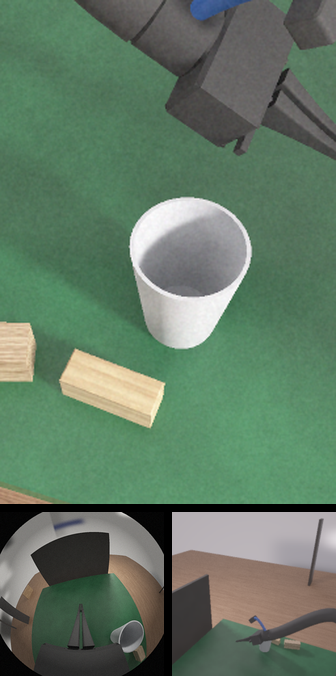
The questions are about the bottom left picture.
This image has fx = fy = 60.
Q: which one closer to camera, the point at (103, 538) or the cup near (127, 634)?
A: cup near (127, 634)
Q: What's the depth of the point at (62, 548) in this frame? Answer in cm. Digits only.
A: 30
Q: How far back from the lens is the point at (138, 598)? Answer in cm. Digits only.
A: 102
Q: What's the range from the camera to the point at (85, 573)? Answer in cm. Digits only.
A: 51
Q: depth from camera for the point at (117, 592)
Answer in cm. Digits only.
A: 28
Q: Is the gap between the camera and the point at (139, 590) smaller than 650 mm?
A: no
